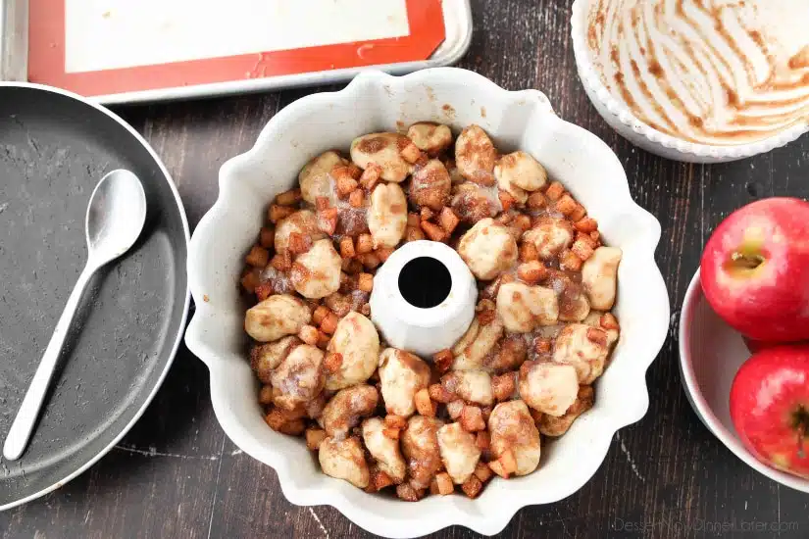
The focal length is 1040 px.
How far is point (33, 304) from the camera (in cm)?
63.1
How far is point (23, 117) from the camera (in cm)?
64.7
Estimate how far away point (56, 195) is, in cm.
64.5
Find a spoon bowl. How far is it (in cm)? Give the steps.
Position in the image: (115, 216)
Edges: (101, 264), (127, 171)
Size in the image = √((127 − 101)² + (264 − 171)²) = 97 px
Actual size ≈ 5.8 cm
Depth = focal length × actual size / size in the image = 1040 × 5.8 / 97 = 62.2 cm
